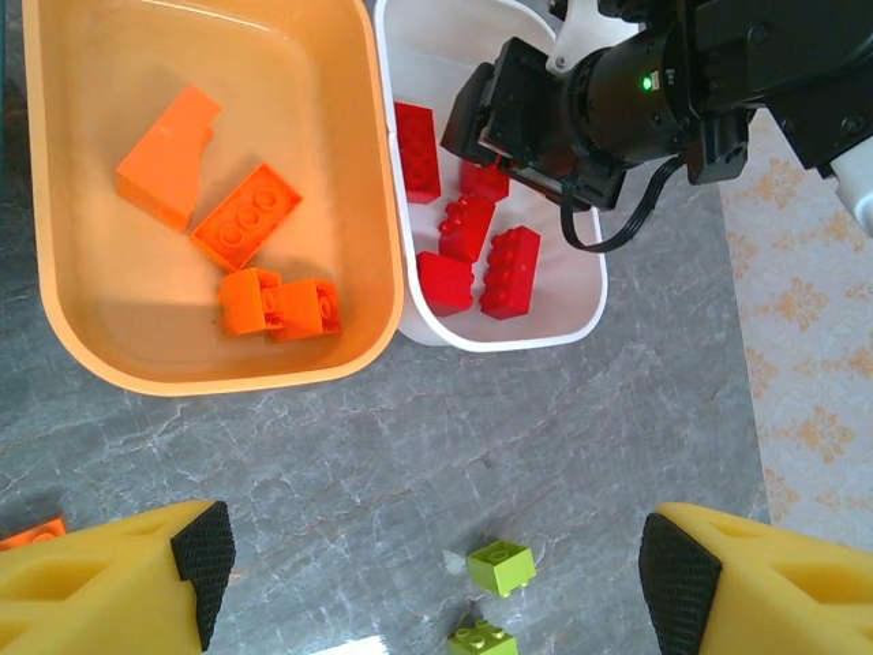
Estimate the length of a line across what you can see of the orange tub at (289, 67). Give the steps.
True size ≈ 16.4 cm
Edges: (36, 201), (391, 181)
Size in pixels = √((391 - 36)² + (201 - 181)²) = 356 px
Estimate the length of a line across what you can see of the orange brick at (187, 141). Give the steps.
True size ≈ 6.9 cm
Edges: (144, 211), (212, 101)
Size in pixels = √((212 - 144)² + (211 - 101)²) = 129 px
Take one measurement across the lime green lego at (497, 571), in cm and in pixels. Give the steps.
True size ≈ 4.3 cm
Edges: (475, 582), (532, 554)
Size in pixels = √((532 - 475)² + (582 - 554)²) = 64 px
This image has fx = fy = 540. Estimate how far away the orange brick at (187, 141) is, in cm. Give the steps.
Distance from the camera = focal length × true size / size in pixels = 540 × 6.9 / 129 = 28.9 cm
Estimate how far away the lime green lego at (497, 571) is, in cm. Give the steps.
Distance from the camera = focal length × true size / size in pixels = 540 × 4.3 / 64 = 36.3 cm
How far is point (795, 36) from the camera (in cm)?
16.5
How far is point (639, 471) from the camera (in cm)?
46.4
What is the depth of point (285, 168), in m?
0.335
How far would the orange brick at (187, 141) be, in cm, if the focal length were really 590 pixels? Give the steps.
Distance from the camera = focal length × true size / size in pixels = 590 × 6.9 / 129 = 31.6 cm
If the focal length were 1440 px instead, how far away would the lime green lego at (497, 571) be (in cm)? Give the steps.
Distance from the camera = focal length × true size / size in pixels = 1440 × 4.3 / 64 = 96.8 cm
